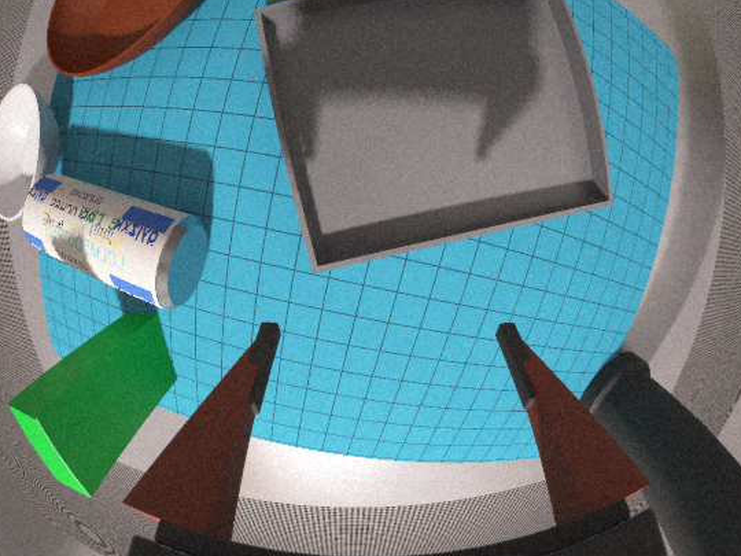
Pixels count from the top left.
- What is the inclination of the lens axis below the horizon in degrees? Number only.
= 72
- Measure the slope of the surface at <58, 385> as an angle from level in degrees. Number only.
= 90
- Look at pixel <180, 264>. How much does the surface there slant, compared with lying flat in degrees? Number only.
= 90
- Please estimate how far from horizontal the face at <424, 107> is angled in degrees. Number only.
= 0
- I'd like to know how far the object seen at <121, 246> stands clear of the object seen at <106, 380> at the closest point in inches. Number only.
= 1.1
